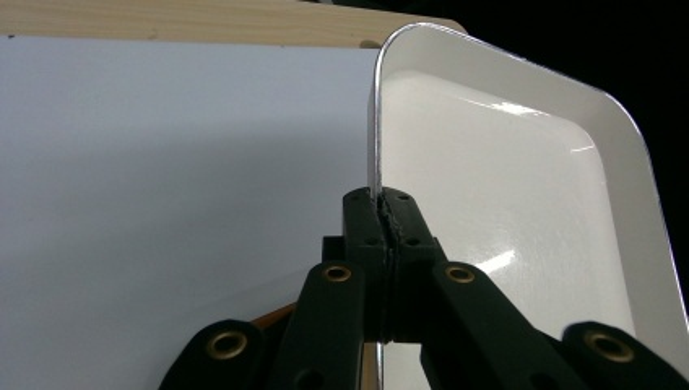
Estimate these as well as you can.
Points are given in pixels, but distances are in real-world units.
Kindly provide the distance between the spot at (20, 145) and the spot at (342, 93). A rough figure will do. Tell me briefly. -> Somewhere around 253 mm.
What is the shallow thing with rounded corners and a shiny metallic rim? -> It looks like an empty tray or dish.
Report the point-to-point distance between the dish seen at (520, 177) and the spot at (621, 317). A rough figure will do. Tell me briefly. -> Roughly 81 mm.
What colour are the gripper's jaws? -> The gripper's jaws are black.
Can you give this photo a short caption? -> Gripper holding the edge of a white tray
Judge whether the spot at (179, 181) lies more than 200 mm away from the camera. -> Yes
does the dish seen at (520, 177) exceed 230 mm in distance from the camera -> No
